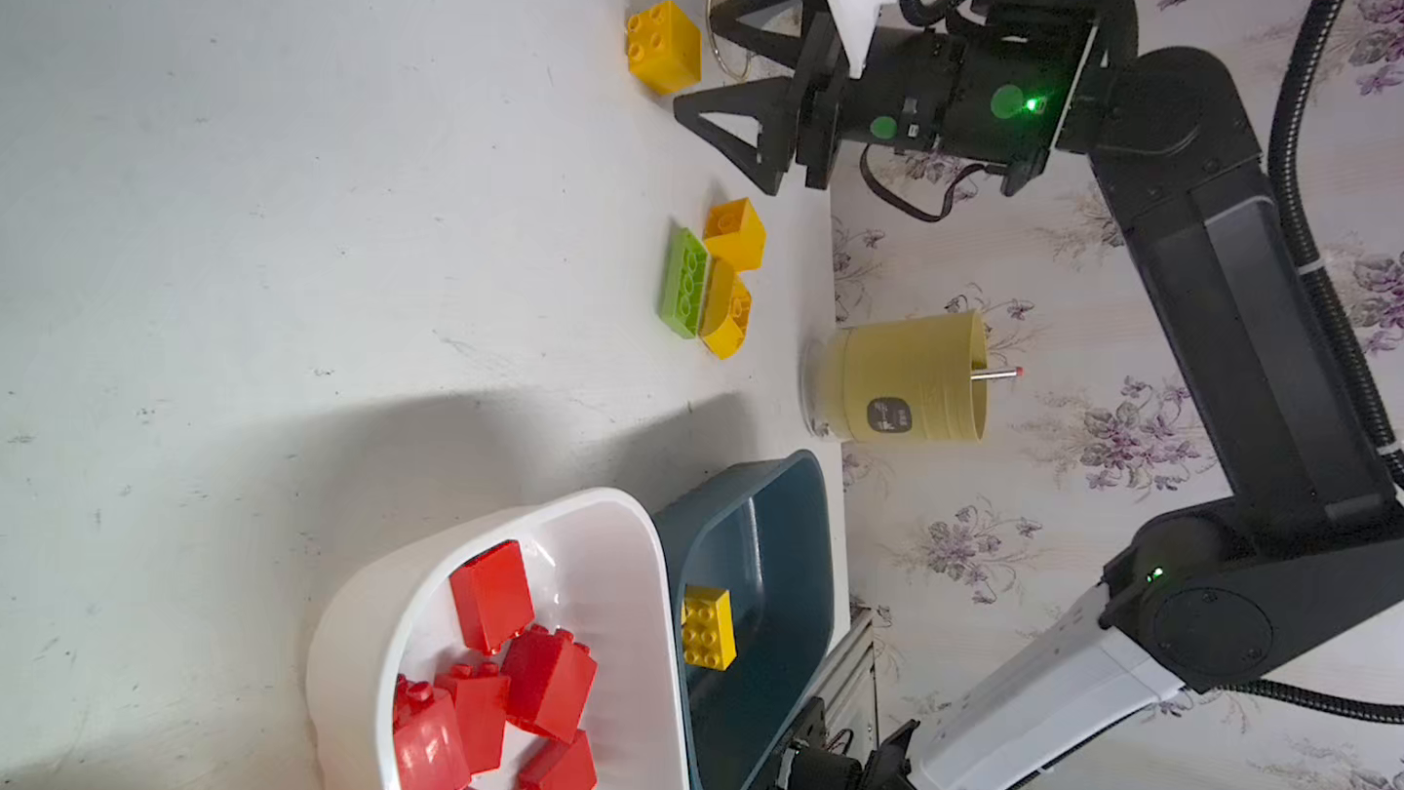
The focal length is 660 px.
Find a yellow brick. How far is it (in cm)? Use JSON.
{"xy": [663, 46], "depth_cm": 41.0}
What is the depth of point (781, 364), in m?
0.625
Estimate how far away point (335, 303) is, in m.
0.254
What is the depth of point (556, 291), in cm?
35.8
